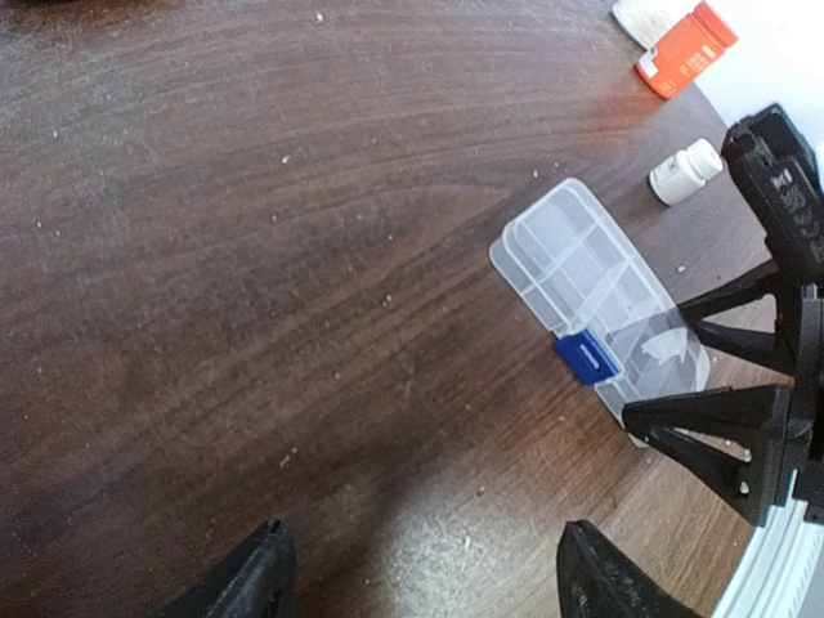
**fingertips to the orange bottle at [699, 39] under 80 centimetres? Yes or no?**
yes

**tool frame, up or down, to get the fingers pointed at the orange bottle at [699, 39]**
up

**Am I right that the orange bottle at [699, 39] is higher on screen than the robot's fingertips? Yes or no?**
yes

